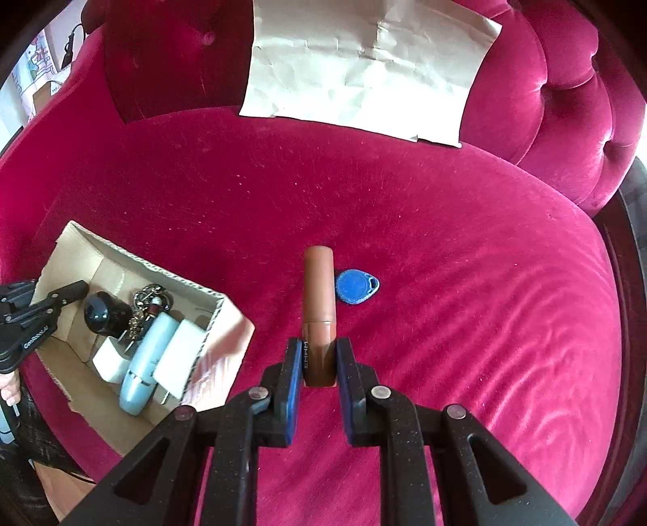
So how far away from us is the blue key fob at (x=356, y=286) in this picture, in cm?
Approximately 19 centimetres
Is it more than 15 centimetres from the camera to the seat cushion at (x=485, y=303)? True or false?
True
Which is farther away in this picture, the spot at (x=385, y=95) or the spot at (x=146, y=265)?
The spot at (x=385, y=95)
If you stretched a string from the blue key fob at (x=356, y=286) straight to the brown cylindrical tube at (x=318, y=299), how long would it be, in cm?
Approximately 8 centimetres
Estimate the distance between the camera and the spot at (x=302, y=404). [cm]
Approximately 16 centimetres
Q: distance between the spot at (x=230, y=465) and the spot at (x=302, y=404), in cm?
Approximately 13 centimetres
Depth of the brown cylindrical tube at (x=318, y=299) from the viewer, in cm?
Approximately 12 centimetres
